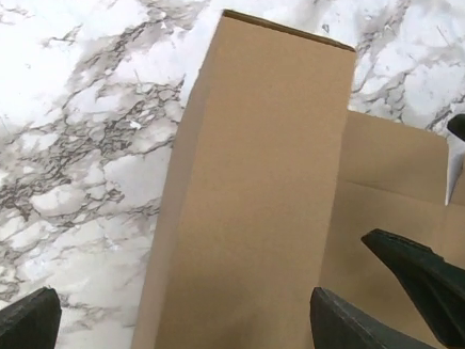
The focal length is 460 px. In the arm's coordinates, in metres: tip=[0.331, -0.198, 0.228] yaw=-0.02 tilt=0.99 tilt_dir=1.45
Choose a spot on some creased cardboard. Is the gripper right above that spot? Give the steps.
Creased cardboard: at (297, 174)
Where the gripper would land: (174, 296)
Gap right in the picture ≈ 0.049 m
Gap up in the picture ≈ 0.048 m
Picture right, in the arm's axes = (cos(yaw), sin(yaw)) = (cos(-0.02), sin(-0.02)) = (1.000, -0.020)
Picture up, in the arm's axes = (-sin(yaw), cos(yaw)) = (0.020, 1.000)
Move = gap right * picture right + gap up * picture up = 0.049 * (1.000, -0.020) + 0.048 * (0.020, 1.000) = (0.050, 0.047) m
Target = tip + move = (0.331, -0.198) + (0.050, 0.047) = (0.381, -0.151) m
Length of the move = sqrt(0.050^2 + 0.047^2) = 0.069 m
Lined up (within 0.02 m)? 0.069 >= 0.02, so no
